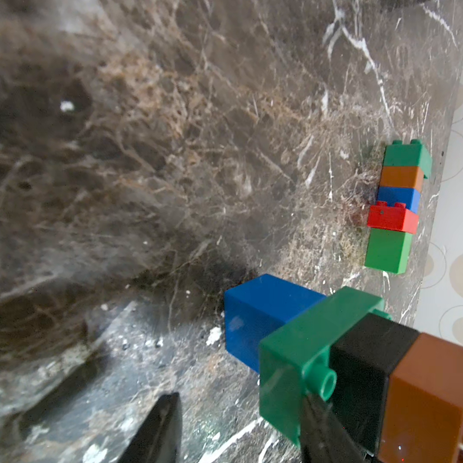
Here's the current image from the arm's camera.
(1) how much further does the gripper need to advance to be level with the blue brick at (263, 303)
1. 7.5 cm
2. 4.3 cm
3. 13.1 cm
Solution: 2
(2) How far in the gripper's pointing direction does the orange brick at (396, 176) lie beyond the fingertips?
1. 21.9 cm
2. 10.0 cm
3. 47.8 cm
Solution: 1
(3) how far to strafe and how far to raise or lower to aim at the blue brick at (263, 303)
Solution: Right 1.1 cm, up 0.7 cm
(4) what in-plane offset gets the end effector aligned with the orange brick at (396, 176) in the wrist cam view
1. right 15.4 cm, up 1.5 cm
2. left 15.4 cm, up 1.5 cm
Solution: 1
